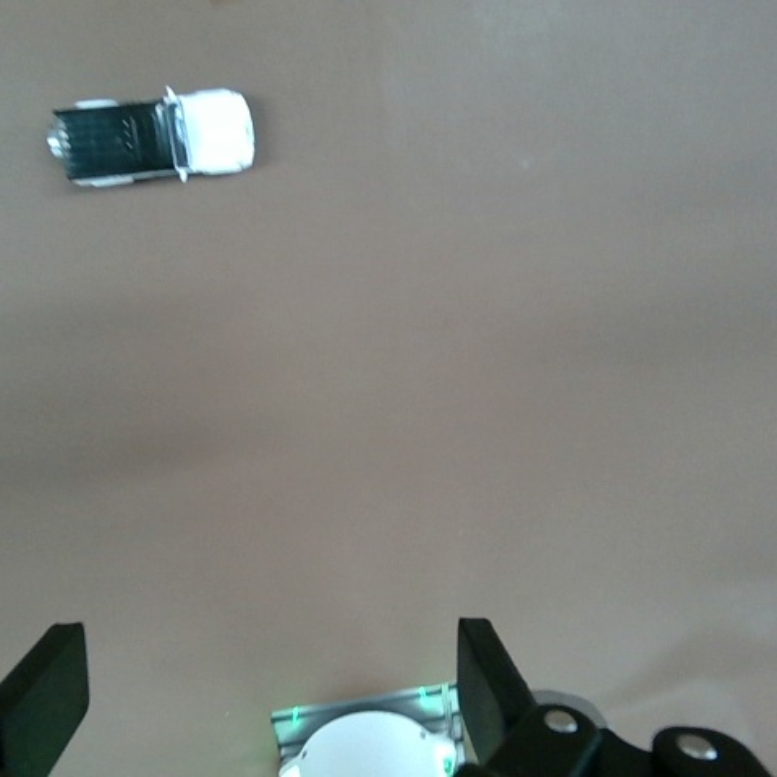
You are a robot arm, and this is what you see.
Determine the lateral and vertical displacement of the end effector required to align it with the jeep @ (151, 138) in the gripper frame. (in inches) Round it. Return JSON. Positive means right and up.
Answer:
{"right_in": -4, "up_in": 8}
From the fingertips, how far forward (along the gripper axis) is the jeep @ (151, 138) in inches? Round it. Return JSON.
Answer:
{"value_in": 11}
